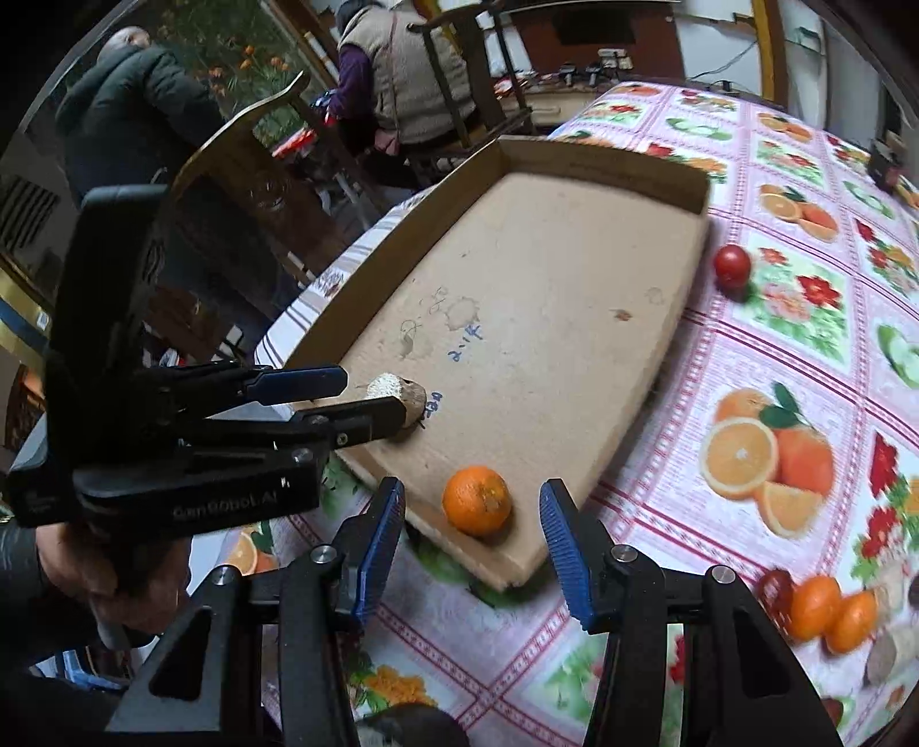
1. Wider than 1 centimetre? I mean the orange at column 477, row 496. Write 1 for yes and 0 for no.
1
